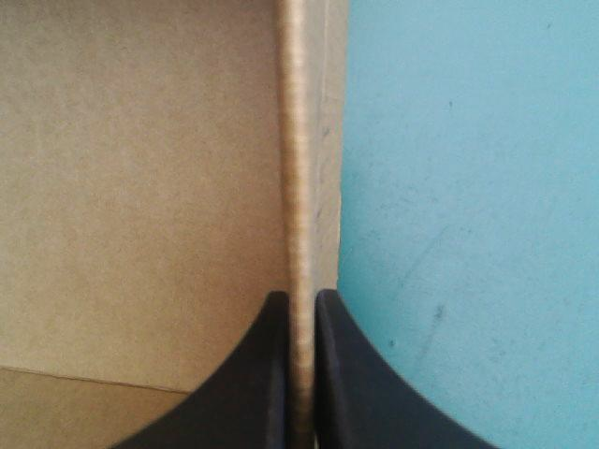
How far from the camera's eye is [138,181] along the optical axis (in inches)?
6.97

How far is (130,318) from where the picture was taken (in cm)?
18.9

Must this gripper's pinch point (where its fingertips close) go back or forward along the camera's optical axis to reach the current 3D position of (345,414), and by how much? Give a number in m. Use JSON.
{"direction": "back", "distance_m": 0.054}

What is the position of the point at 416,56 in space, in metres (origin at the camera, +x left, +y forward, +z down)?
(-0.083, 0.326, -0.103)

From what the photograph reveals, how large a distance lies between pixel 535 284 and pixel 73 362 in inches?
10.82

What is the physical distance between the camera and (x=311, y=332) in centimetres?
9.9

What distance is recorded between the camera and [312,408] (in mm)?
96

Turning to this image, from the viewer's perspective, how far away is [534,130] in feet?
1.034

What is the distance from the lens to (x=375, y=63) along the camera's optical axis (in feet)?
1.079

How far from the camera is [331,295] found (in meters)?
0.115

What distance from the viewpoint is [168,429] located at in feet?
0.205

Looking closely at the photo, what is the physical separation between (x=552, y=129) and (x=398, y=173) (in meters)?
0.106

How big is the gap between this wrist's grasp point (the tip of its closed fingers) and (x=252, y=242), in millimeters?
58

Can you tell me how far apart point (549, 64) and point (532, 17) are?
3.5 centimetres

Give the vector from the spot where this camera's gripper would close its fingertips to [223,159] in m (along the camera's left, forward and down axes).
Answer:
(0.029, 0.046, -0.048)

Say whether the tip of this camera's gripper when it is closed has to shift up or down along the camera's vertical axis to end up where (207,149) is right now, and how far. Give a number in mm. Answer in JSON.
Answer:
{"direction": "up", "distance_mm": 52}

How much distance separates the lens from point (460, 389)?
306mm

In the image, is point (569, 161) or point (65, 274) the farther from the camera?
point (569, 161)

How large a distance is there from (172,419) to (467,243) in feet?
0.922

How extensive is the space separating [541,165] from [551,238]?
0.163 feet

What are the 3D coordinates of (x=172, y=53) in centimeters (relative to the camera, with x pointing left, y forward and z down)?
(4.4, 16.3, -5.2)

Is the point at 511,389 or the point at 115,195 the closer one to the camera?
the point at 115,195

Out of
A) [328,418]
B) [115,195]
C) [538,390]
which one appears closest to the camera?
[328,418]

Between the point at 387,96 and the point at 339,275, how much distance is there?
130 millimetres

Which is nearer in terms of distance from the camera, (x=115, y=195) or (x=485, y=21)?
(x=115, y=195)

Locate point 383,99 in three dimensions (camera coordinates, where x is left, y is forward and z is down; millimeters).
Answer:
(-60, 327, -73)

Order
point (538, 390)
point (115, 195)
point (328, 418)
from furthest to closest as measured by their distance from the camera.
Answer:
point (538, 390)
point (115, 195)
point (328, 418)
